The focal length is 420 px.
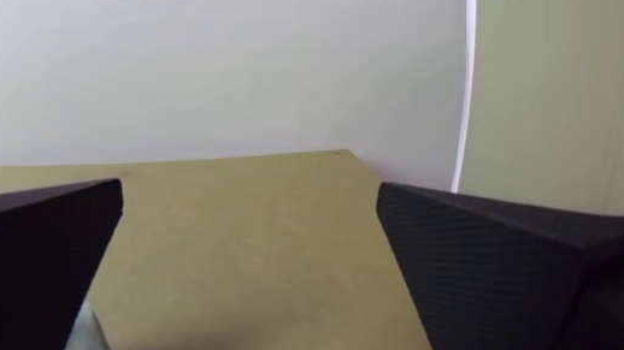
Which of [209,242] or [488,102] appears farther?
[488,102]

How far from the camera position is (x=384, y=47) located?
631 millimetres

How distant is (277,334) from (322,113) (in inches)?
16.57

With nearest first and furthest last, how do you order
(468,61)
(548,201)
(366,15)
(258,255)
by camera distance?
1. (258,255)
2. (366,15)
3. (468,61)
4. (548,201)

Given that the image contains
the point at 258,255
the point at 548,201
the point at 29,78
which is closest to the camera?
the point at 258,255

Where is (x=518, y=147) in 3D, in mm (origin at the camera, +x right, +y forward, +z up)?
(447, 817, 38)

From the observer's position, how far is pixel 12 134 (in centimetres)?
48.7

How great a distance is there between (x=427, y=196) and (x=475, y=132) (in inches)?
28.87

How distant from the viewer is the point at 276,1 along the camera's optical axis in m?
0.546

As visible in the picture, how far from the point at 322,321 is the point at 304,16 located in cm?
43.9

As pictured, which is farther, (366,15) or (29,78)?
(366,15)

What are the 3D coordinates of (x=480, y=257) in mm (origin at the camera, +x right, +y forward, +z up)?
(31, 71, -16)

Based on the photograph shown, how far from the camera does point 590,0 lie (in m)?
0.735

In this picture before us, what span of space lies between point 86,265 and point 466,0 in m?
0.734

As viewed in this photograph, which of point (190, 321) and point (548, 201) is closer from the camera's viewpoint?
point (190, 321)

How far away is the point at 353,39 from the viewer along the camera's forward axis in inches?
23.93

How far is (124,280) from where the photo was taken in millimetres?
303

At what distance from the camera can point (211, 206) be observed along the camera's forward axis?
17.22 inches

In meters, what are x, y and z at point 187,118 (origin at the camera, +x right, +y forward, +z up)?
(-0.176, 0.566, 0.078)

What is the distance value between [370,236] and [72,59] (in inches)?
17.43

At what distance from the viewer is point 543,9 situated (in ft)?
2.325

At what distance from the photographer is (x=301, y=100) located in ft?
2.017

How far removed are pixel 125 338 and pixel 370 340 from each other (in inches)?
6.36
